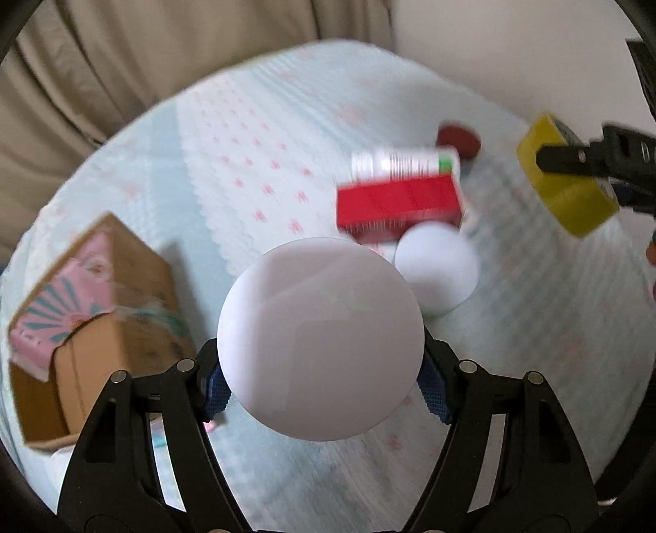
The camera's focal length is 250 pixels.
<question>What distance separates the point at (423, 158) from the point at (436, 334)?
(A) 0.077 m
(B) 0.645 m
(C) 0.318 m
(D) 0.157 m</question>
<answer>D</answer>
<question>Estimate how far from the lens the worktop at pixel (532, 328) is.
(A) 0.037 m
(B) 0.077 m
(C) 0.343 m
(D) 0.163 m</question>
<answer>D</answer>
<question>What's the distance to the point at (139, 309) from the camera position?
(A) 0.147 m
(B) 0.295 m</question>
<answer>A</answer>
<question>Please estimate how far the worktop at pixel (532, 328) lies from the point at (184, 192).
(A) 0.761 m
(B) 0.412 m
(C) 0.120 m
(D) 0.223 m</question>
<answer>B</answer>
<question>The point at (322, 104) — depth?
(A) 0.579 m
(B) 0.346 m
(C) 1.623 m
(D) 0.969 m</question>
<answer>B</answer>
